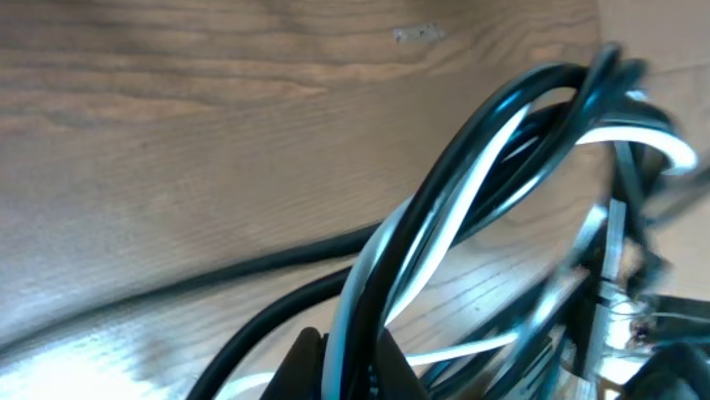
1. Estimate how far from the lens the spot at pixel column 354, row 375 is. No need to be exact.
~8 cm.
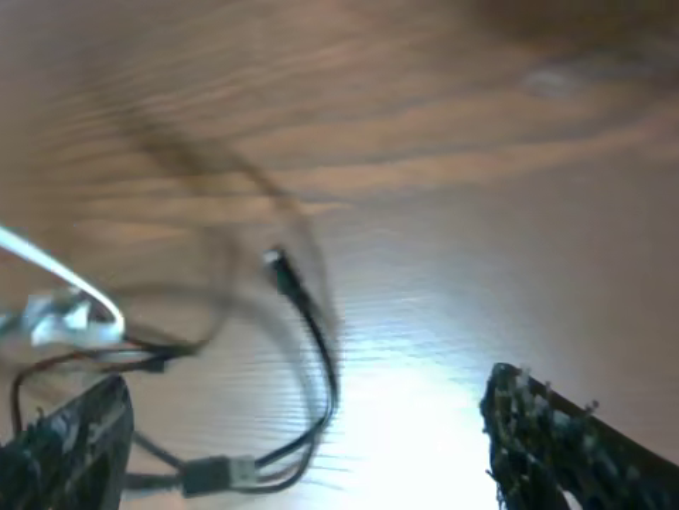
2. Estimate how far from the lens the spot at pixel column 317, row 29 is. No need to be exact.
~25 cm.
